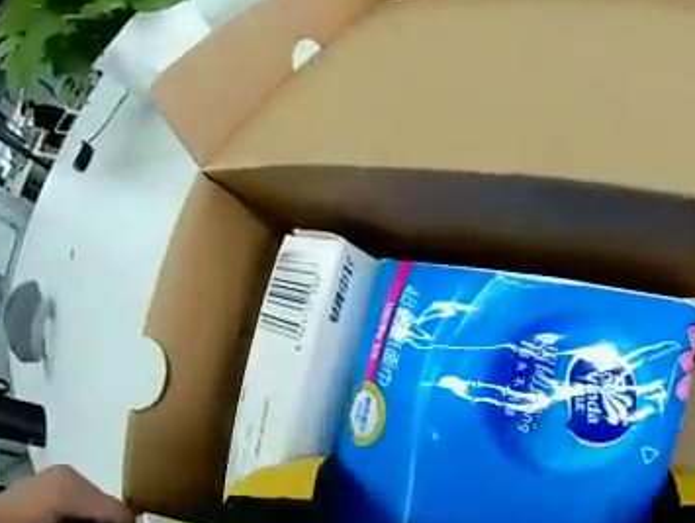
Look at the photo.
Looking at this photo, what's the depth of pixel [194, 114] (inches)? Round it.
From the viewpoint of this photo, pixel [194, 114] is 6 in away.
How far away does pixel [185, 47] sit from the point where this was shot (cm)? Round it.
Looking through the camera, pixel [185, 47] is about 45 cm away.
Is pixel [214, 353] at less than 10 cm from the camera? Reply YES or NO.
NO
